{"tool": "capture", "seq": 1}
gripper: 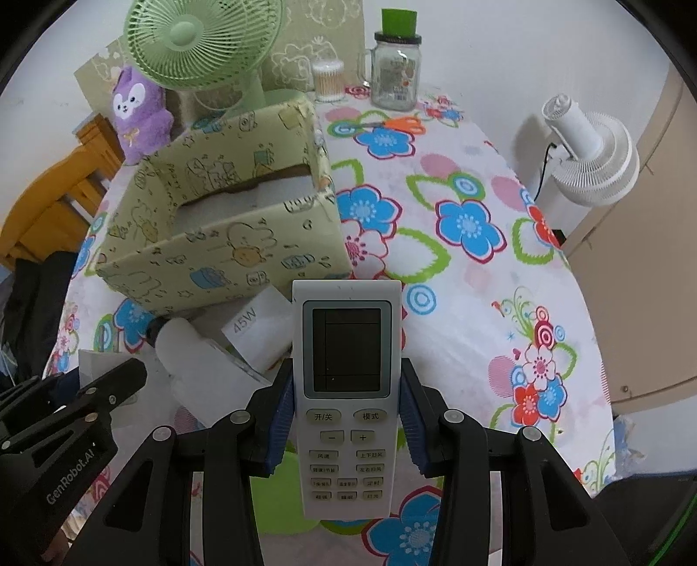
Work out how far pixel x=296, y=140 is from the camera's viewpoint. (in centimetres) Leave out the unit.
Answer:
23.8
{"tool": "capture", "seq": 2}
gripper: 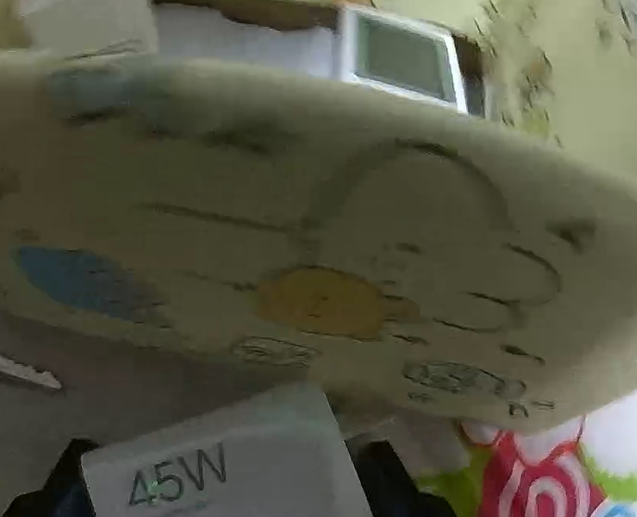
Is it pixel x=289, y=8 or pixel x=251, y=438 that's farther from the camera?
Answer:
pixel x=289, y=8
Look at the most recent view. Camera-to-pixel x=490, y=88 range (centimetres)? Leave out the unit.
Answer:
17.7
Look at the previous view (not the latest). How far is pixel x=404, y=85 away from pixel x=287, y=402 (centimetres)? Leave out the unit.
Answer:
43.6
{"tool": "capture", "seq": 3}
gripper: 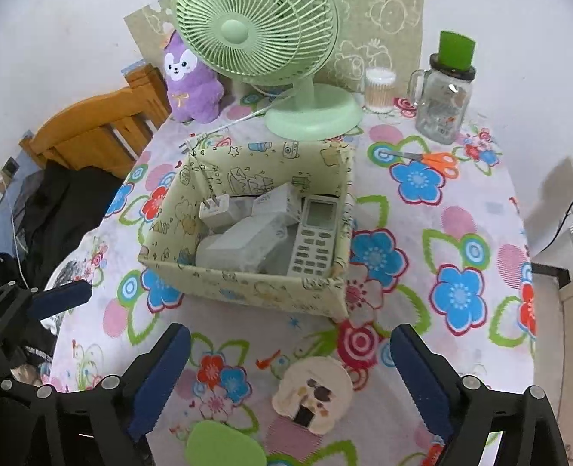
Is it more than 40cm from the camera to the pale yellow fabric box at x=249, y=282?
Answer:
no
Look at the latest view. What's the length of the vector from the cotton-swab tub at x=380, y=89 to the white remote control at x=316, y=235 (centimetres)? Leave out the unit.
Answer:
29.5
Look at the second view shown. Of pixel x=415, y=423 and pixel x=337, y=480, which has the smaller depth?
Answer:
pixel x=337, y=480
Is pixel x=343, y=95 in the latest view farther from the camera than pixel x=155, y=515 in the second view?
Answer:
yes
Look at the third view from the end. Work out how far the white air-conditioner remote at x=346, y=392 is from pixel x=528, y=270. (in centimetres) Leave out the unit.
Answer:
23.6
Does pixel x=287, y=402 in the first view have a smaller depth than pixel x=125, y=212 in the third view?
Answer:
yes
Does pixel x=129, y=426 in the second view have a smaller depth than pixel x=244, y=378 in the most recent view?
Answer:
yes
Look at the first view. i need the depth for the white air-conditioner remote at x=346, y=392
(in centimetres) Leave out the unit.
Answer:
10.2
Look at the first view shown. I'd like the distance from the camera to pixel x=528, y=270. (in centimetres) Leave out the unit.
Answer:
22.9
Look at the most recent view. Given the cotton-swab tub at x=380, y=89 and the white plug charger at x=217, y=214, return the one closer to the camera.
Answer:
white plug charger
